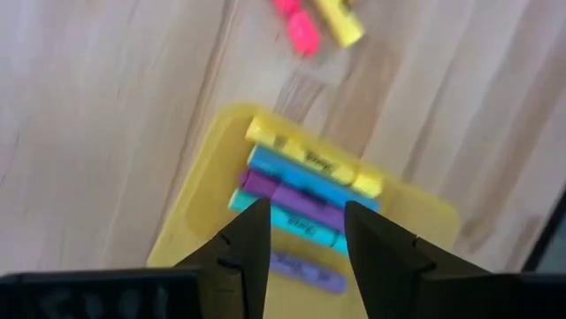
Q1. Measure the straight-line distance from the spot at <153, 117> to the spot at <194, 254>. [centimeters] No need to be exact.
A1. ~17 cm

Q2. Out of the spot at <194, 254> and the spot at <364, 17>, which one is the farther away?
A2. The spot at <364, 17>

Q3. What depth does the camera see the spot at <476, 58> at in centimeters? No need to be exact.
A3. ~25 cm

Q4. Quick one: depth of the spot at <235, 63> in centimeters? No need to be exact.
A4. ~21 cm

